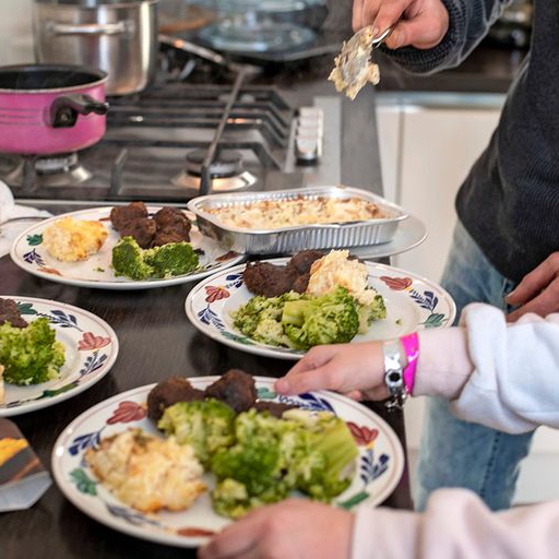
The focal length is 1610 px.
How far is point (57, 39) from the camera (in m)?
2.23
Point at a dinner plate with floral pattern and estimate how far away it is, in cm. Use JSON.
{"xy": [202, 514], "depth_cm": 126.1}
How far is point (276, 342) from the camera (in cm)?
150.5
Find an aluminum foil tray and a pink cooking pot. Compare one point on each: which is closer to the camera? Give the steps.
Aluminum foil tray: pixel (300, 230), depth ≈ 168.8 cm
Pink cooking pot: pixel (38, 108), depth ≈ 192.9 cm
Comparison: 168.8 < 192.9
Closer to the camera: aluminum foil tray
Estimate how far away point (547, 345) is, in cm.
141.5
